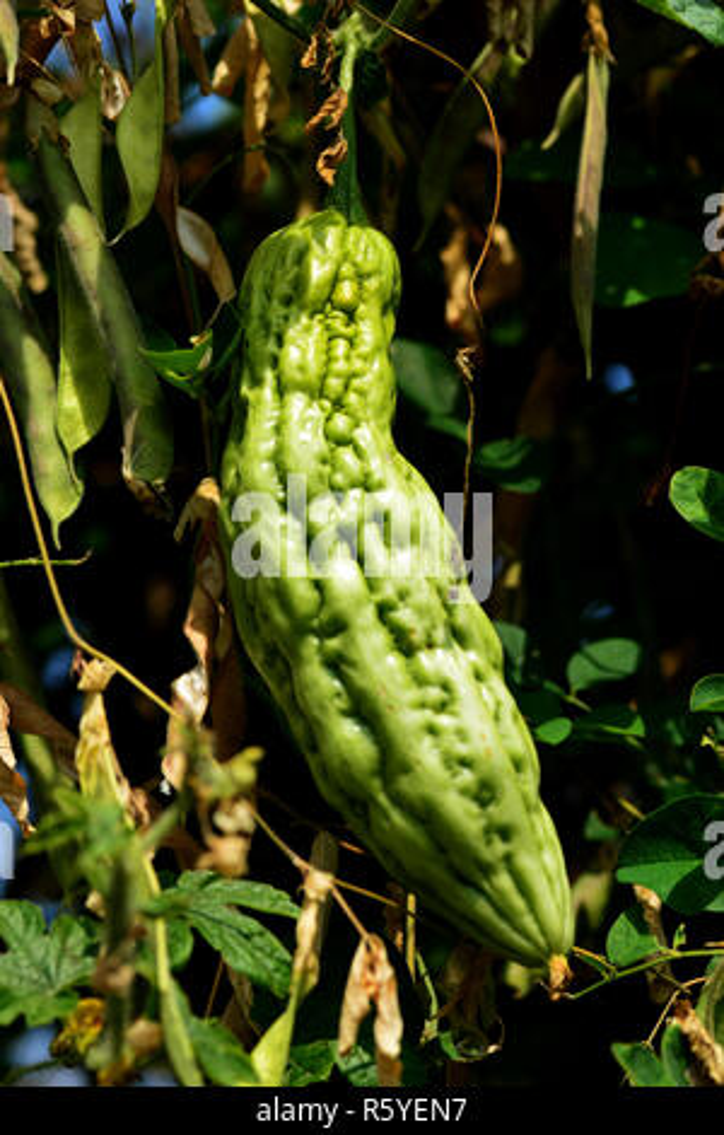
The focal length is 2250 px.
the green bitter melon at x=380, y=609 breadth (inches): 2.7
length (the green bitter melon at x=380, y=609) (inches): 8.7
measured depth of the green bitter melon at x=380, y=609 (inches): 26.3
